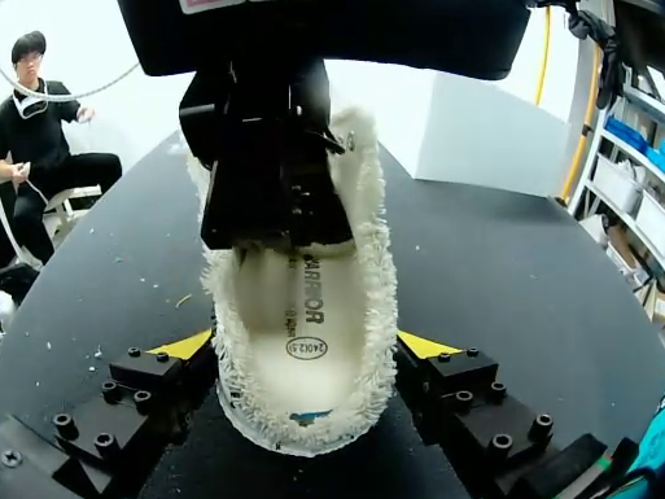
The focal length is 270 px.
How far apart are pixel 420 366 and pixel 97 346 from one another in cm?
16.2

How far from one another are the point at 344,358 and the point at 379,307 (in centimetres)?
2.8

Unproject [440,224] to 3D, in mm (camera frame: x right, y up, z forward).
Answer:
(101, 22, 242)

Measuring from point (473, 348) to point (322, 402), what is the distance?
0.10 meters

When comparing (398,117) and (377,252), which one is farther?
(398,117)

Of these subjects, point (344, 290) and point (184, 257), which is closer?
point (344, 290)

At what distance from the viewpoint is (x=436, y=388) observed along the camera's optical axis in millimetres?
70

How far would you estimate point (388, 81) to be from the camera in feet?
1.18

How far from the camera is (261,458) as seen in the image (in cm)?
8.7

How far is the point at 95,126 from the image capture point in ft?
3.41

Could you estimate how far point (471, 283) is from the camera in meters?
0.18

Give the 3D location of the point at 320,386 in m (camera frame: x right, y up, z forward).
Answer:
(-0.004, -0.054, 0.098)

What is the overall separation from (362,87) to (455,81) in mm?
294

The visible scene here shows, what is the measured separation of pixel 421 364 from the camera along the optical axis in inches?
3.20

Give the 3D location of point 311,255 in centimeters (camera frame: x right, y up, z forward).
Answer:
(-1.1, -0.3, 14.4)

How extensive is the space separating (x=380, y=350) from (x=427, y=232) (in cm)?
16.0

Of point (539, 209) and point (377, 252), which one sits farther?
point (539, 209)

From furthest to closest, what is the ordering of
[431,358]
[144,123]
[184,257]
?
[144,123]
[184,257]
[431,358]

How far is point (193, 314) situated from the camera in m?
0.14

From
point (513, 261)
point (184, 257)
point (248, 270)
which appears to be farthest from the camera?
point (513, 261)

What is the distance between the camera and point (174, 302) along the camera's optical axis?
0.461 feet

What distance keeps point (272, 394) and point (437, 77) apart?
317 millimetres

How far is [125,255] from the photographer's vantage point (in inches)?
6.39
